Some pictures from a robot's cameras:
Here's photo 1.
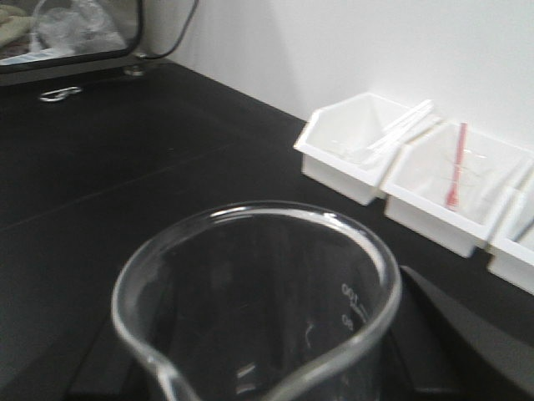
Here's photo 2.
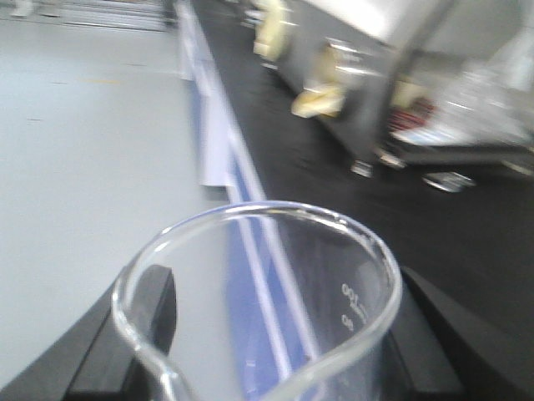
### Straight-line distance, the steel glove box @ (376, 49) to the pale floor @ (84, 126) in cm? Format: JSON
{"answer_cm": 210.9}

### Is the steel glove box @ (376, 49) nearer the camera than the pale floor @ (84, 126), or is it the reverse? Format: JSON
{"answer": "steel glove box"}

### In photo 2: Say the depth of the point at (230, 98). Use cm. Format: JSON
{"answer_cm": 102.8}

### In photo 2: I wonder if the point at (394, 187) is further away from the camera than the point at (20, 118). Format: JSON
{"answer": false}

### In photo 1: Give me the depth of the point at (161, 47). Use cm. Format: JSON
{"answer_cm": 111.8}

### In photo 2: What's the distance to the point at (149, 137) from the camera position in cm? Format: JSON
{"answer_cm": 240.1}

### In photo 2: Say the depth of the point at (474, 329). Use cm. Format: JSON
{"answer_cm": 8.3}

